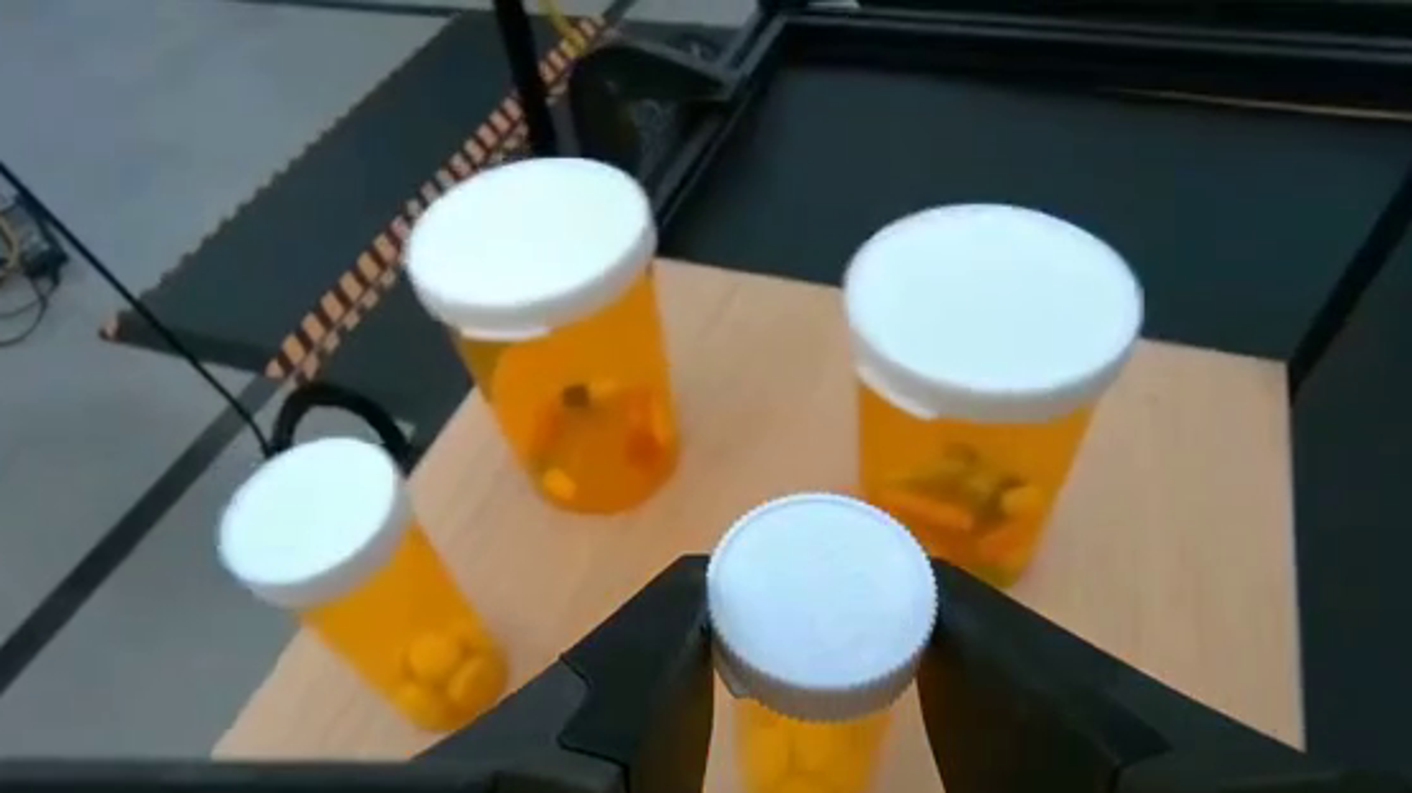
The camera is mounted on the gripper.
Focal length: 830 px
Is it false that the white cap seen at (995, 304) sits right of the photo's centre?
A) no B) yes

A) no

If the image were wrongly displayed as its mirror image, which way would one look from the white cap seen at (995, 304) to find the orange pill bottle seen at (531, 240), left or right?
A) right B) left

A) right

